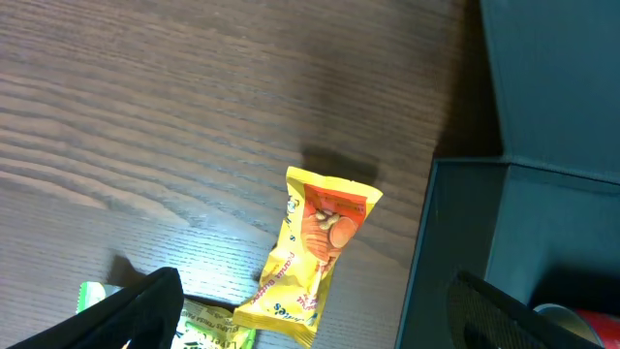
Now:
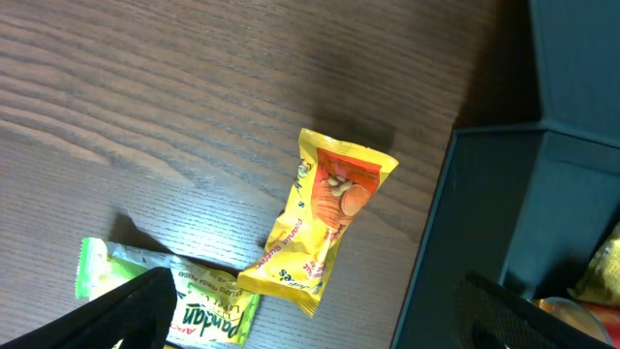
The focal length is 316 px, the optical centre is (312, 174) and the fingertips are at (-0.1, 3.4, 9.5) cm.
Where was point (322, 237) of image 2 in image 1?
[313, 269]
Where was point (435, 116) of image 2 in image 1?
[416, 146]
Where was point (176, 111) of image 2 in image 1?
[170, 154]
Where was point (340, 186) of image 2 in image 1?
[328, 220]
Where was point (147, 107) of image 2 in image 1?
[142, 152]
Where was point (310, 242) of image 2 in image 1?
[303, 275]
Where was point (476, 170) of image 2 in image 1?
[455, 197]
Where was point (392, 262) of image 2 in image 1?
[385, 288]
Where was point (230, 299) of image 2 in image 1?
[227, 335]
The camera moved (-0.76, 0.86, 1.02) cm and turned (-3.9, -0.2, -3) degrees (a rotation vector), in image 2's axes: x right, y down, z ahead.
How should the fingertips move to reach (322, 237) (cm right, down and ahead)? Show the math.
Match in image 1: (313, 269)
Lens distortion: small
Without the rotation = (313, 269) rotated by (3.9, 0.2, 3) degrees = (310, 246)
Disparity in x = 310 - 322 = -12 px
Pixels from centre = 310 - 312 = -2 px
Depth = (focal length * move right - pixels from centre * move ahead) / disparity = (316 * (-0.76) - (-2) * 1.02) / (-12) = (-240.16 - (-2.04)) / (-12) = -238.12 / (-12) = 19.8 cm
Right of the camera = (x - centre x) * depth / focal length = (322 - 312) * 19.8 / 316 = 0.6 cm
Down from the camera = (y - centre y) * depth / focal length = (237 - 174) * 19.8 / 316 = 3.9 cm
From the fingertips = (right, down, depth) - fingertips = (0.6, 3.9, 19.8) - (-0.1, 3.4, 9.5) = (0.7, 0.5, 10.3) cm
Would the fingertips close on that exact spot? no
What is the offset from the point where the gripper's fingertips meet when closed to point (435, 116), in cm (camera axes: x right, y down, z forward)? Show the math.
Match in image 1: (416, 146)
Lens distortion: small
Without the rotation = (416, 146) rotated by (3.9, 0.2, 3) degrees = (420, 130)
Disparity in x = 420 - 435 = -15 px
Pixels from centre = 420 - 312 = 108 px
Depth = (focal length * move right - pixels from centre * move ahead) / disparity = (316 * (-0.76) - 108 * 1.02) / (-15) = (-240.16 - 110.16) / (-15) = -350.32 / (-15) = 23.4 cm
Right of the camera = (x - centre x) * depth / focal length = (435 - 312) * 23.4 / 316 = 9.1 cm
Down from the camera = (y - centre y) * depth / focal length = (116 - 174) * 23.4 / 316 = -4.3 cm
From the fingertips = (right, down, depth) - fingertips = (9.1, -4.3, 23.4) - (-0.1, 3.4, 9.5) = (9.2, -7.7, 13.9) cm
Would the fingertips close on that exact spot? no
